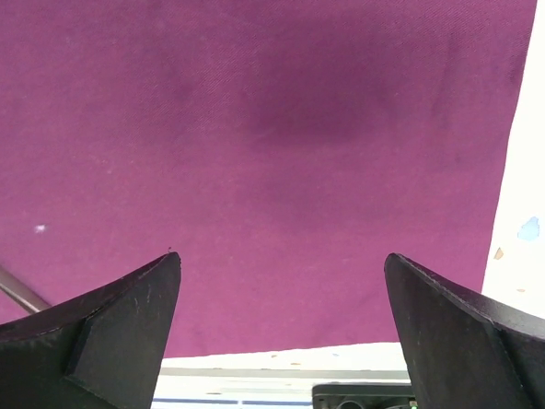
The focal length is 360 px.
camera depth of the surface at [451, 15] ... 128 mm
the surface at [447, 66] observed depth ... 140 mm
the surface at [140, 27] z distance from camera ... 140 mm
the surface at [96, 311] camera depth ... 85 mm
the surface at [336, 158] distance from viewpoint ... 173 mm
